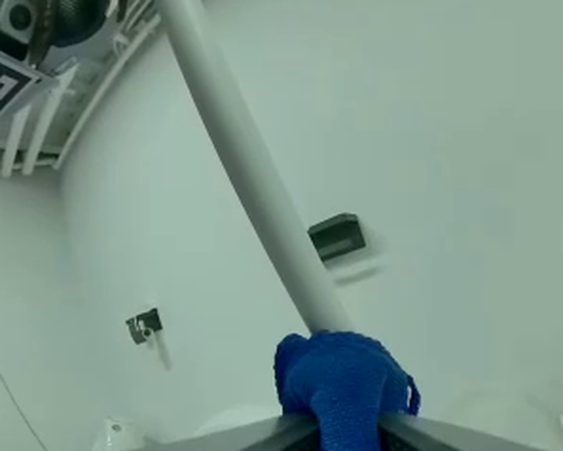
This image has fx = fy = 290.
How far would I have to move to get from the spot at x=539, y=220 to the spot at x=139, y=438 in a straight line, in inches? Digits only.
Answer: 89.0
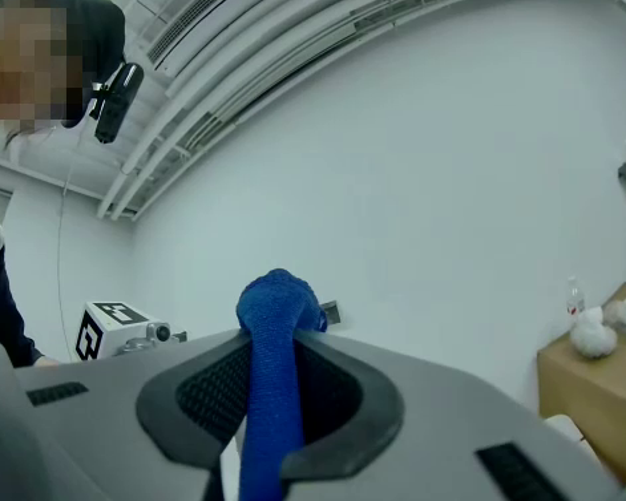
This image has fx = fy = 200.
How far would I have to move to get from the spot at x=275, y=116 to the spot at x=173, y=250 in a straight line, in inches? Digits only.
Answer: 55.8
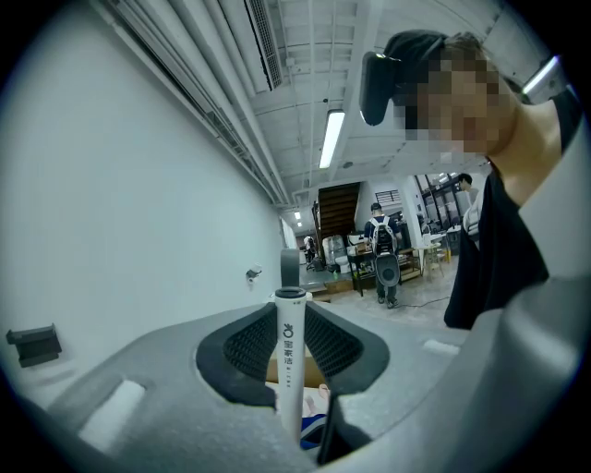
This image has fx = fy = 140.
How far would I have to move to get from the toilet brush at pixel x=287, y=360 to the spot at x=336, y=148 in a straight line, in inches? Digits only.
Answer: 103.8
